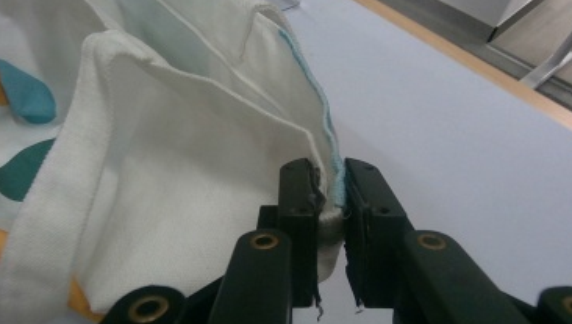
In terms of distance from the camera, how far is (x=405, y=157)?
307mm

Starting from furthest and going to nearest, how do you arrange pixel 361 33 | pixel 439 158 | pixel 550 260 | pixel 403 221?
pixel 361 33, pixel 439 158, pixel 550 260, pixel 403 221

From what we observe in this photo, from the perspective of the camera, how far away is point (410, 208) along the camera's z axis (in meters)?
0.28

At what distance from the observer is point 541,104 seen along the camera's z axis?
383 millimetres

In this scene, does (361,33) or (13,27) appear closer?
(13,27)

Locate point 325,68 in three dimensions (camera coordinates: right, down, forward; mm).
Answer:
(45, -105, 380)

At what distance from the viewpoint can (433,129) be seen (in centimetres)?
33.0

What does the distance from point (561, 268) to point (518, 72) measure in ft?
4.85

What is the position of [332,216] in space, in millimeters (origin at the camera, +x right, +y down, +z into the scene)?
(13, 15, 91)

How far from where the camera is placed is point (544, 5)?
5.781 ft

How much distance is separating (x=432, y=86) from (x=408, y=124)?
0.224 feet

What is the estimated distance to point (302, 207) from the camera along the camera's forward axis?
8.2cm

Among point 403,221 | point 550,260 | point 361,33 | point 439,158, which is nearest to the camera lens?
point 403,221

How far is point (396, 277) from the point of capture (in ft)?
0.25

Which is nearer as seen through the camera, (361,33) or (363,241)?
(363,241)

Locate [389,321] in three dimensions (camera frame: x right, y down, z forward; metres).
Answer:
(0.069, 0.106, 0.221)

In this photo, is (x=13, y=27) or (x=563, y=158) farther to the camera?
(x=563, y=158)

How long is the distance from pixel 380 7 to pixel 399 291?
511mm

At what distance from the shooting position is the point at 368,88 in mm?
363

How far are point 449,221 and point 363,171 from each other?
20.7cm

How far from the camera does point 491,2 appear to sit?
1457 mm

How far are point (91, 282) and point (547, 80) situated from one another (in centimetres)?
175.2

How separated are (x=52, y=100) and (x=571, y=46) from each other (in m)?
1.80
